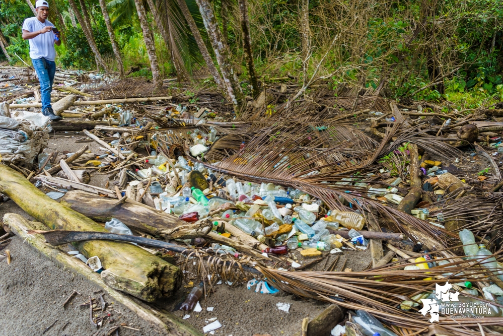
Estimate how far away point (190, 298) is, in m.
2.080
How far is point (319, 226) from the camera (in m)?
2.885
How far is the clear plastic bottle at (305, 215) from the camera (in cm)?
298.2
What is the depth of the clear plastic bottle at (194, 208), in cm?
314.8
